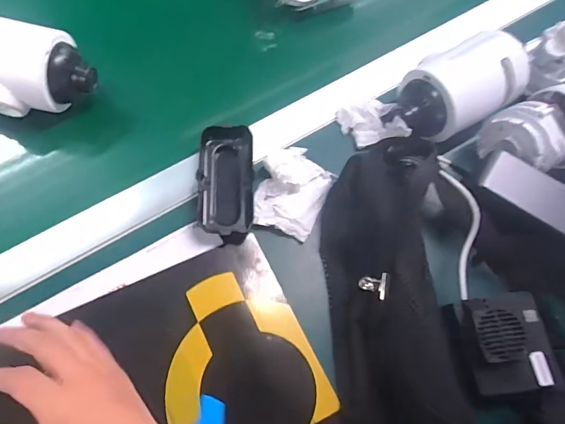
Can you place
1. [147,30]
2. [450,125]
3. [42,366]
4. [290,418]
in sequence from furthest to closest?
[147,30] > [450,125] > [290,418] > [42,366]

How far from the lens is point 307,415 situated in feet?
1.137

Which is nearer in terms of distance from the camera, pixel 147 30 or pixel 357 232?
pixel 357 232

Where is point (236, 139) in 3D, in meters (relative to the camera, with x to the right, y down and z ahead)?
(-0.046, -0.071, 0.418)

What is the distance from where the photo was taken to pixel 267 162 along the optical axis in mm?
403

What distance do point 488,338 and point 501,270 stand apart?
0.070 m

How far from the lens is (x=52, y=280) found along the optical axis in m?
0.366

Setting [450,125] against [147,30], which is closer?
[450,125]

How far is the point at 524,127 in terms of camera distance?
387mm

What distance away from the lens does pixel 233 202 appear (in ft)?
1.334

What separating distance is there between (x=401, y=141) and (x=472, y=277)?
14.4 centimetres

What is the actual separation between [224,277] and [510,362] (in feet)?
0.807

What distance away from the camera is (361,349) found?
0.345 metres

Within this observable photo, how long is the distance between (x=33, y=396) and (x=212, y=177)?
23.0cm

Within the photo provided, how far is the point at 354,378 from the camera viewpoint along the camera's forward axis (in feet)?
1.133

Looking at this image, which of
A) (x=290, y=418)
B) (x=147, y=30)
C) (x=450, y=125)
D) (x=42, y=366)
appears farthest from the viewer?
(x=147, y=30)

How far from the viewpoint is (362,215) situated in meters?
0.360

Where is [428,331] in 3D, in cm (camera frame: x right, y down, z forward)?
(11.9, 9.8, 35.3)

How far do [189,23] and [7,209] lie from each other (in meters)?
0.358

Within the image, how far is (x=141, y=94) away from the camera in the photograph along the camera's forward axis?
628 mm

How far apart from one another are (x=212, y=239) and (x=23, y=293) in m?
0.173

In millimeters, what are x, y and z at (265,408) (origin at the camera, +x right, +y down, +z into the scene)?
(-14, 164, 350)

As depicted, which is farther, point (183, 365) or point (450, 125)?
point (450, 125)
